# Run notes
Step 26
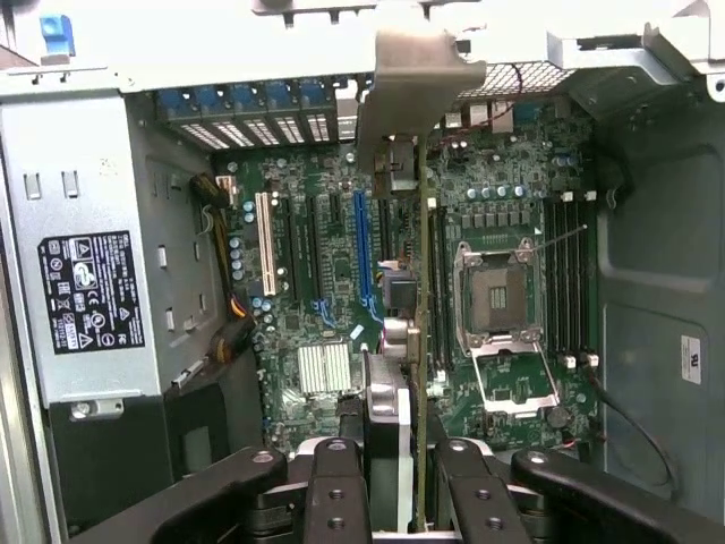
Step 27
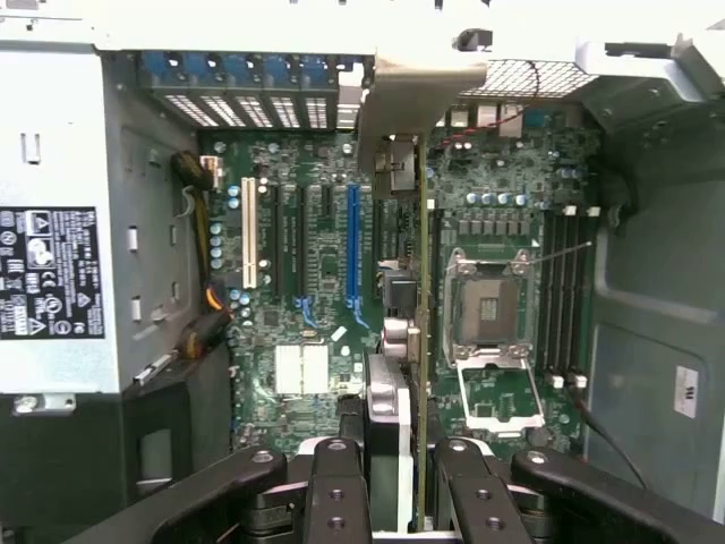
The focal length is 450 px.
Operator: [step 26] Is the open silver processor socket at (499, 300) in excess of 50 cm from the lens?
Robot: nope
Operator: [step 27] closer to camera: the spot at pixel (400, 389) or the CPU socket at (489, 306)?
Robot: the spot at pixel (400, 389)
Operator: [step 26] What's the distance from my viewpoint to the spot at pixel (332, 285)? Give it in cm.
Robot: 38.9 cm
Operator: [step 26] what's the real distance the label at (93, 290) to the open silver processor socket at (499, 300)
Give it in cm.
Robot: 30.8 cm
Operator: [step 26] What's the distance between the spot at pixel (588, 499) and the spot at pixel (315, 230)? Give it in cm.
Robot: 31.4 cm
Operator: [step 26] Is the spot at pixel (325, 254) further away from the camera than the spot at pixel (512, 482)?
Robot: yep
